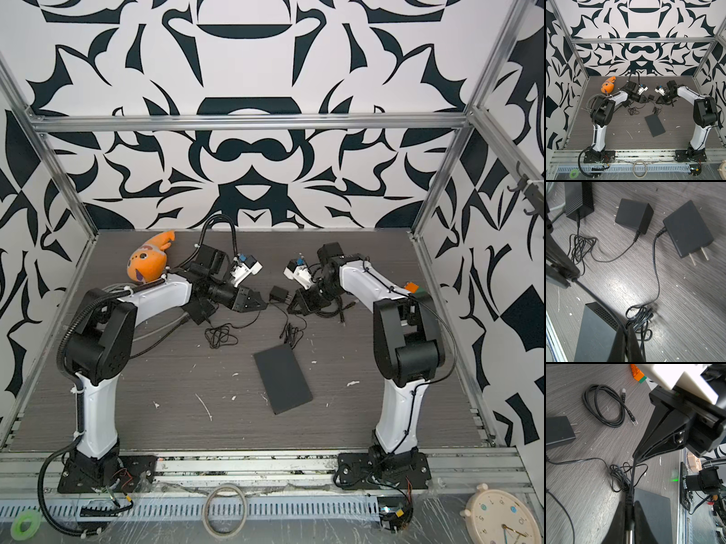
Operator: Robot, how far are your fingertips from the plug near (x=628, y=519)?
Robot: 2.0 cm
